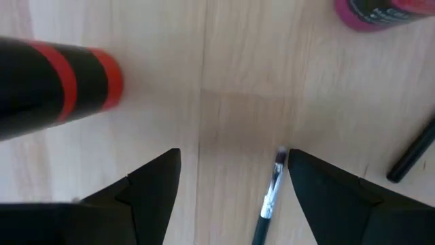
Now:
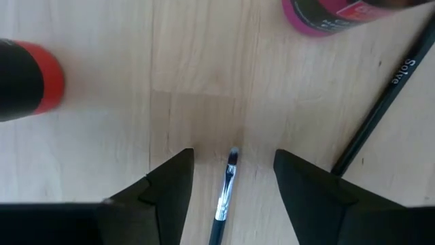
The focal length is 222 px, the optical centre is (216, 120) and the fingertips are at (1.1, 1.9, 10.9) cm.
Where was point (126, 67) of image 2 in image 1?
[179, 68]
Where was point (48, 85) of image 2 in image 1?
[111, 87]
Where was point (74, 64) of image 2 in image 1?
[132, 66]
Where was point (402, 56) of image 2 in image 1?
out of view
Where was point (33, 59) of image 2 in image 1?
[101, 64]
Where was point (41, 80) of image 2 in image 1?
[106, 83]
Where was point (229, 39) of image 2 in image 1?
[281, 38]
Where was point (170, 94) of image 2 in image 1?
[220, 93]
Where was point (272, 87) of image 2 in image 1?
[325, 85]
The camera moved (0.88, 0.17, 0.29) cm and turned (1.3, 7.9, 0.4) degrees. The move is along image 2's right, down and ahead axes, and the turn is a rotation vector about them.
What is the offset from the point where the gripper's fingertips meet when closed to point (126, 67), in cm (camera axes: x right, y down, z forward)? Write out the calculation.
Match in image 1: (179, 68)
Lens distortion: small
Without the rotation = (179, 68) rotated by (-1.3, -7.9, -0.4) degrees = (147, 72)
Disparity in x = 147 - 126 = 21 px
Pixels from centre = 147 - 216 = -69 px
Depth = (focal length · move right - pixels from centre · move ahead) / disparity = (222 · 0.88 - (-69) · 0.29) / 21 = (195.36 - (-20.01)) / 21 = 215.37 / 21 = 10.3 cm
Right of the camera = (x - centre x) · depth / focal length = (126 - 216) · 10.3 / 222 = -4.2 cm
Down from the camera = (y - centre y) · depth / focal length = (67 - 120) · 10.3 / 222 = -2.5 cm
From the fingertips = (right, down, depth) - fingertips = (-4.2, -2.5, 10.3) - (1.1, 1.9, 10.9) = (-5.3, -4.4, -0.6) cm
Between the fingers? no
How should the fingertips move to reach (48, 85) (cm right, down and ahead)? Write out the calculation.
Match in image 1: (111, 87)
Lens distortion: small
Without the rotation = (111, 87) rotated by (-1.3, -7.9, -0.4) degrees = (71, 91)
Disparity in x = 71 - 48 = 23 px
Pixels from centre = 71 - 216 = -145 px
Depth = (focal length · move right - pixels from centre · move ahead) / disparity = (222 · 0.88 - (-145) · 0.29) / 23 = (195.36 - (-42.05)) / 23 = 237.41 / 23 = 10.3 cm
Right of the camera = (x - centre x) · depth / focal length = (48 - 216) · 10.3 / 222 = -7.8 cm
Down from the camera = (y - centre y) · depth / focal length = (85 - 120) · 10.3 / 222 = -1.6 cm
From the fingertips = (right, down, depth) - fingertips = (-7.8, -1.6, 10.3) - (1.1, 1.9, 10.9) = (-8.9, -3.5, -0.6) cm
Between the fingers? no
